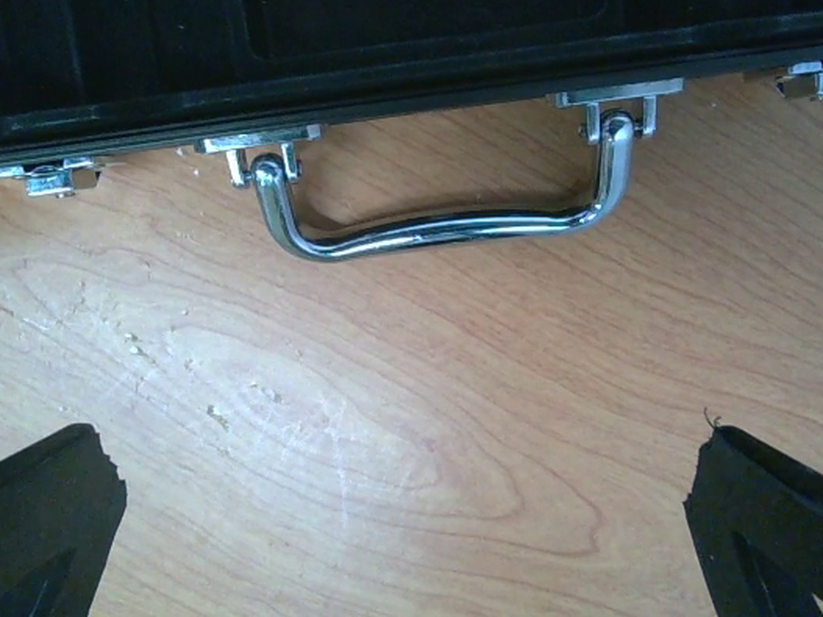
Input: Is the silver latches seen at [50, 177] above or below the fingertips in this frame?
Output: In the frame, the silver latches seen at [50, 177] is above the fingertips.
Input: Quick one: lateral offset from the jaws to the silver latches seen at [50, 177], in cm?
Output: 9.6 centimetres left.
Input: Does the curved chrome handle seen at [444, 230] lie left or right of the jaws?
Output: right
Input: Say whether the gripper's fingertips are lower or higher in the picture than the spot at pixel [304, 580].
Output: In the picture, the gripper's fingertips appear higher than the spot at pixel [304, 580].
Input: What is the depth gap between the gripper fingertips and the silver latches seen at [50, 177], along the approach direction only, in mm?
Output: I'd say 83 millimetres.
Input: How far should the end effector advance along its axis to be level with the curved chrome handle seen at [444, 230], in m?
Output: Estimated 0.095 metres.
